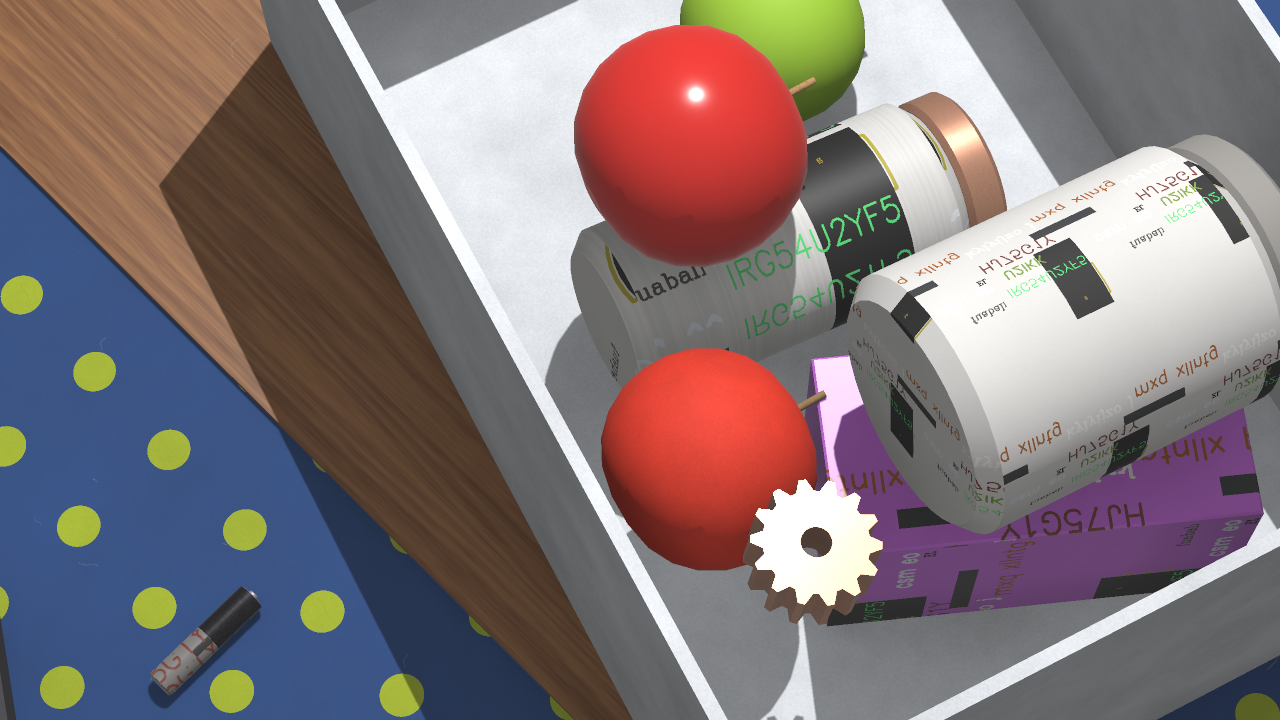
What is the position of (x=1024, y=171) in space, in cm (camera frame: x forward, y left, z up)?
(110.4, -14.1, 6.9)

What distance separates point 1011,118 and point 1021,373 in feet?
0.793

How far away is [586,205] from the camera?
110.1 centimetres

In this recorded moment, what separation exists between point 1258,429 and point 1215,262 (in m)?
0.171

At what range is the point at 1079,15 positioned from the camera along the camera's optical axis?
1.075 m

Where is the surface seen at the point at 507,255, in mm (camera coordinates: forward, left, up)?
(1094, 48, 38)

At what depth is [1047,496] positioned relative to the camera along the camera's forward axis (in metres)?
0.916

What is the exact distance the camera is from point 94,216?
110.5 centimetres

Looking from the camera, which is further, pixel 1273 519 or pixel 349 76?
pixel 1273 519

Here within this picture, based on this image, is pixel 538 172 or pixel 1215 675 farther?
pixel 538 172

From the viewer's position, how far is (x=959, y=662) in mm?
1034

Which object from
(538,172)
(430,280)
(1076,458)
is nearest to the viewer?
(1076,458)

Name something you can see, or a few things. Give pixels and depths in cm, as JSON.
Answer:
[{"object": "jar", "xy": [1074, 331], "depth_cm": 89.6}]

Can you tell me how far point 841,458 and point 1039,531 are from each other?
0.068 meters

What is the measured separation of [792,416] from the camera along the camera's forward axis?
38.10 inches

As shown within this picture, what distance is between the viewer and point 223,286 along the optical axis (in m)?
1.094

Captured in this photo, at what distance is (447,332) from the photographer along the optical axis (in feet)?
3.360

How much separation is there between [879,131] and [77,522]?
12.37 inches
